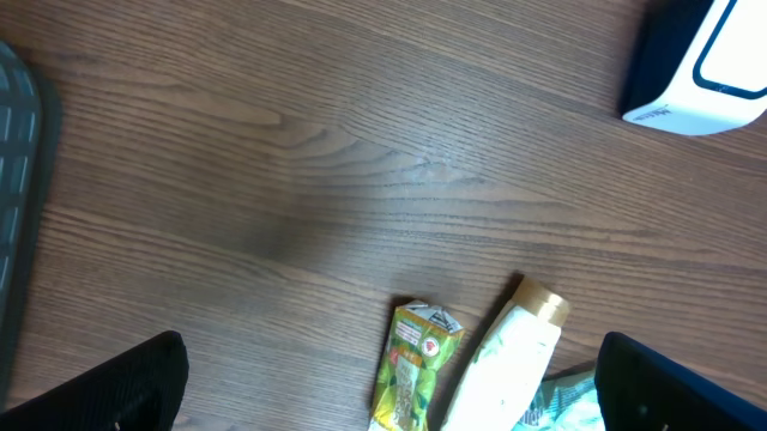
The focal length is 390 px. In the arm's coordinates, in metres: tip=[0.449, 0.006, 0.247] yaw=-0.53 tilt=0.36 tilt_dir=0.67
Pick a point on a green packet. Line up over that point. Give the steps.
Green packet: pixel (424, 333)
Going straight down, the gripper lands at: (344, 221)
Offset right in the picture ≈ 0.062 m
Offset up in the picture ≈ -0.083 m
Picture right, in the arm's axes = (cos(yaw), sin(yaw)) = (cos(-0.53), sin(-0.53)) = (0.863, -0.506)
Picture up, in the arm's axes = (-sin(yaw), cos(yaw)) = (0.506, 0.863)
Move = offset right × picture right + offset up × picture up = 0.062 × (0.863, -0.506) + (-0.083) × (0.506, 0.863) = (0.012, -0.103) m
Target = tip + move = (0.449, 0.006) + (0.012, -0.103) = (0.461, -0.097) m
Distance to move = √(0.012² + (-0.103)²) = 0.104 m
Lined up already (within 0.02 m)? 0.104 ≥ 0.02, so no
